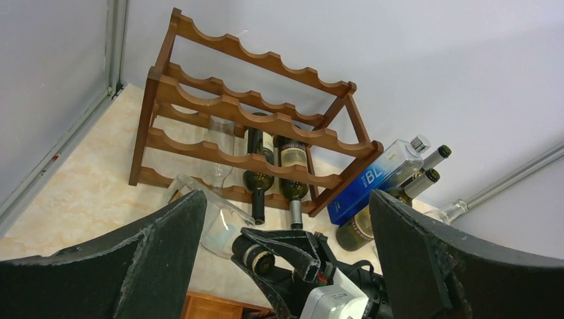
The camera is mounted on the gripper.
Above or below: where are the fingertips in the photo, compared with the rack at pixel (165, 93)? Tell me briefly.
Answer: The fingertips appear below the rack at pixel (165, 93) in the photo.
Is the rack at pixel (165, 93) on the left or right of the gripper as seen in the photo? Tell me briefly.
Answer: left
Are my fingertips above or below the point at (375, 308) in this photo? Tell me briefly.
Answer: In the photo, the fingertips are above the point at (375, 308).
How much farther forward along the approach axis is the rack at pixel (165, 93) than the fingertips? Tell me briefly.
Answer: 264 mm or so.
